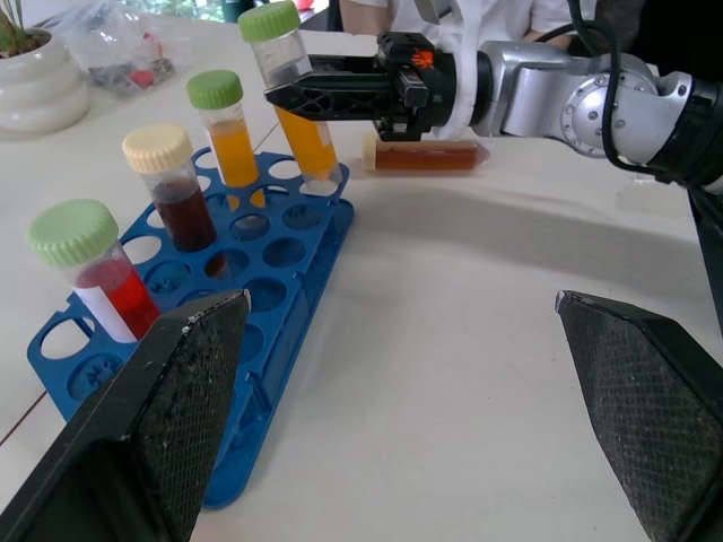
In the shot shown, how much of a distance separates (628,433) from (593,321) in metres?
0.020

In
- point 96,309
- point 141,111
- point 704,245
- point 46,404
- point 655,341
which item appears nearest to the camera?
point 655,341

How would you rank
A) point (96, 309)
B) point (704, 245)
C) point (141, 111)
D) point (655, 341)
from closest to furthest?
point (655, 341) → point (96, 309) → point (704, 245) → point (141, 111)

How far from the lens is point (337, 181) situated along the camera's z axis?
0.323m

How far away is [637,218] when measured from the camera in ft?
1.216

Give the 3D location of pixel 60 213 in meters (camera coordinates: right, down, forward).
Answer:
(-0.136, -0.027, 0.203)

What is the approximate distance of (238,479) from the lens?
229 millimetres

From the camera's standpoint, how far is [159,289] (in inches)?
11.23

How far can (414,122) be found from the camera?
27.6 centimetres

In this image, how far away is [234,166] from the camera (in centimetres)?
32.2

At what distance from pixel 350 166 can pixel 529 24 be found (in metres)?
0.589

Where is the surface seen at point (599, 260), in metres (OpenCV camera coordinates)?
(0.177, -0.010, 0.337)

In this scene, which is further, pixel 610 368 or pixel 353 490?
pixel 353 490

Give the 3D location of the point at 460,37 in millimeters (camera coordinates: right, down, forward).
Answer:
(57, -138, 263)

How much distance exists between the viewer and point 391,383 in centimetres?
27.0

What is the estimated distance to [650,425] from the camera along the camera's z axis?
70 millimetres

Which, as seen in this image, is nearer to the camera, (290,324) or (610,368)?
(610,368)

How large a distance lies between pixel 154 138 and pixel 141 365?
21.2 centimetres

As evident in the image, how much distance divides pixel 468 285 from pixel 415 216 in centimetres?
8.2

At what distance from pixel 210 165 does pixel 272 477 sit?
29.0 centimetres

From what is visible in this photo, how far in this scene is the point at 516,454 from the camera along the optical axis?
23.9 cm

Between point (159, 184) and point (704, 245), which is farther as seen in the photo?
point (704, 245)

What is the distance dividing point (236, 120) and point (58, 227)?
141 millimetres
